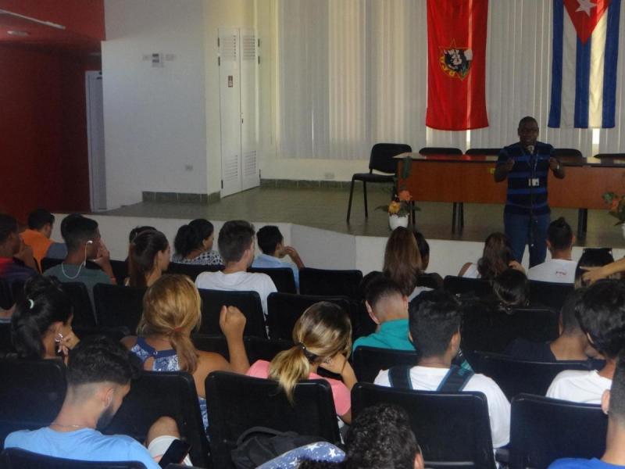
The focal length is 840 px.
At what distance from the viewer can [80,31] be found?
10180 millimetres

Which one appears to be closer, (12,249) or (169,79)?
(12,249)

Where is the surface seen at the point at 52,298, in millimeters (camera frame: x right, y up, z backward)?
(-1066, -261, -3436)

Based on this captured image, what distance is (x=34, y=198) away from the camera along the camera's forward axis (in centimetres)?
1159

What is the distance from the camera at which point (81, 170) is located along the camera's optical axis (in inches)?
492

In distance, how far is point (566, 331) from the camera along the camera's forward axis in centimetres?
342

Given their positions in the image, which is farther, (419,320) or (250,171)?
(250,171)

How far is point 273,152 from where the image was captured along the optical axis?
12430 millimetres

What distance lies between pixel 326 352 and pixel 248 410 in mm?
355

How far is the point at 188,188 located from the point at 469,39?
4.16 meters

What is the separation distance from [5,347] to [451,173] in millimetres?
5553

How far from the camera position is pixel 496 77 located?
1129 centimetres

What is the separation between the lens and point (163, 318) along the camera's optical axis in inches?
131

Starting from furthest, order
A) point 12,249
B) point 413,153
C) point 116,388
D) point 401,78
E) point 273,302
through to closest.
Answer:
point 401,78
point 413,153
point 12,249
point 273,302
point 116,388

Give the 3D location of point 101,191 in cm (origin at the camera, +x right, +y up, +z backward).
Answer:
(-315, 64, -1254)

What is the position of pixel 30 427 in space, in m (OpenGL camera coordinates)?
(-1.11, -0.76, -3.31)

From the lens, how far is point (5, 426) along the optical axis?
132 inches

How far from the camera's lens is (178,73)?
1070 cm

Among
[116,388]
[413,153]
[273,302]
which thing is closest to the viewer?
[116,388]

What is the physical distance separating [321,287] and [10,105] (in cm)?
695

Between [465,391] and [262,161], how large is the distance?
387 inches

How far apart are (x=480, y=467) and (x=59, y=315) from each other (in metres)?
1.78

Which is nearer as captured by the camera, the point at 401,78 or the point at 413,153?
the point at 413,153
